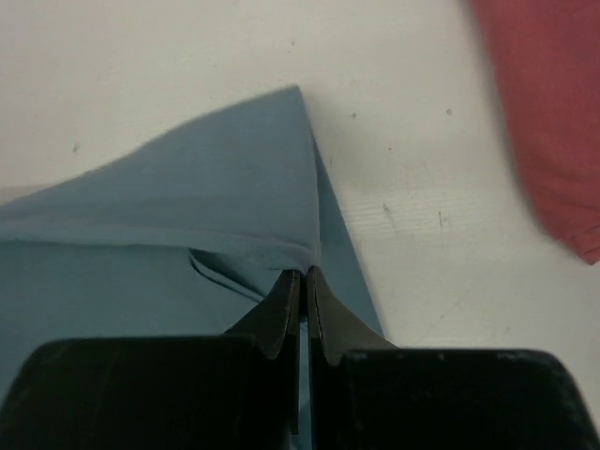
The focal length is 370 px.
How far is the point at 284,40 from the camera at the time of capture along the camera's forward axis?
12.26 inches

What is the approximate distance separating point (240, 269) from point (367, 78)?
186 mm

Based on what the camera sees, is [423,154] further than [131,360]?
Yes

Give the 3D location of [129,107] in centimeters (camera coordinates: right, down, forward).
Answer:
(-16.1, -11.2, 33.1)

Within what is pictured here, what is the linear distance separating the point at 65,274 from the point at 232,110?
202mm

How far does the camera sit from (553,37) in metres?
0.246

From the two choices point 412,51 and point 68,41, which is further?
point 68,41

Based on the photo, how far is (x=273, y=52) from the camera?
1.026 feet

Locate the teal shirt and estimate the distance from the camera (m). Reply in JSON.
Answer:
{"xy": [188, 207], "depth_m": 0.288}

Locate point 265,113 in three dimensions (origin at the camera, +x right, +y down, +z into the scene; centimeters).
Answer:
(-3.4, -9.6, 30.1)

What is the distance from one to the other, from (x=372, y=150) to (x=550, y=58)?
5.25 inches

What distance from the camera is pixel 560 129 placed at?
244mm

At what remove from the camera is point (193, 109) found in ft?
1.056

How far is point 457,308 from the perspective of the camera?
0.285 meters

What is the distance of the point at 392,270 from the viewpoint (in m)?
0.293

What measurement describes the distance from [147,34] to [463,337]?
375 mm

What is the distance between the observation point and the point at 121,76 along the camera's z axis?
334mm

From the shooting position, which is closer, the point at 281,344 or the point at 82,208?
the point at 281,344
